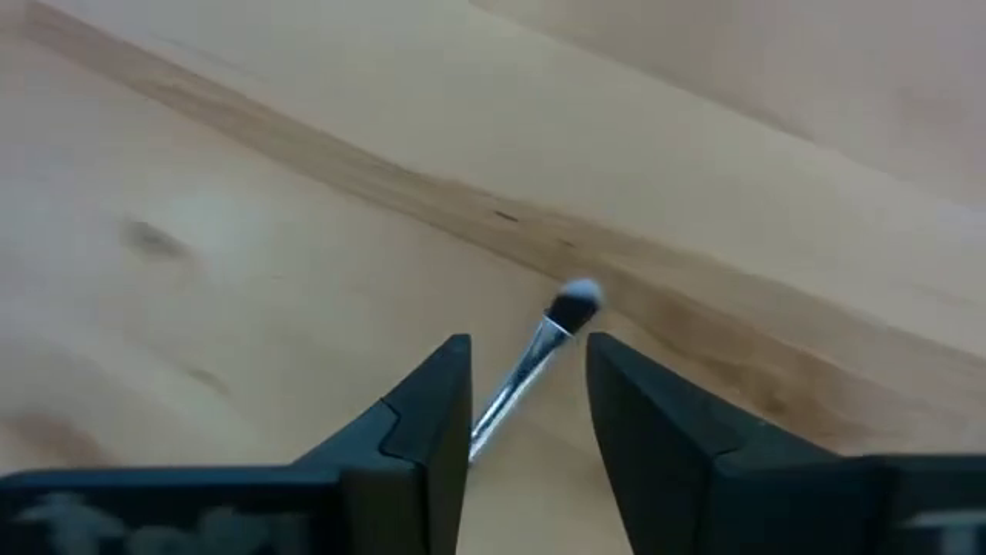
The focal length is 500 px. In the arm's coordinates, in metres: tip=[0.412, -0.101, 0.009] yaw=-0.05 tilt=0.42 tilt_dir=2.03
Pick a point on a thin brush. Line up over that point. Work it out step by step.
Thin brush: at (543, 347)
Where the gripper would land: (545, 348)
Gap right in the image ≈ 0.000 m
Gap up in the image ≈ 0.001 m
Image right, in the arm's axes = (cos(yaw), sin(yaw)) = (cos(-0.05), sin(-0.05)) = (0.999, -0.050)
Image up, in the arm's axes = (-sin(yaw), cos(yaw)) = (0.050, 0.999)
Move = gap right × image right + gap up × image up = 0.000 × (0.999, -0.050) + 0.001 × (0.050, 0.999) = (0.000, 0.001) m
Target = tip + move = (0.412, -0.101) + (0.000, 0.001) = (0.412, -0.100) m
Length of the move = √(0.000² + 0.001²) = 0.001 m
Lined up before the move (within 0.02 m)? 0.001 < 0.02, so yes
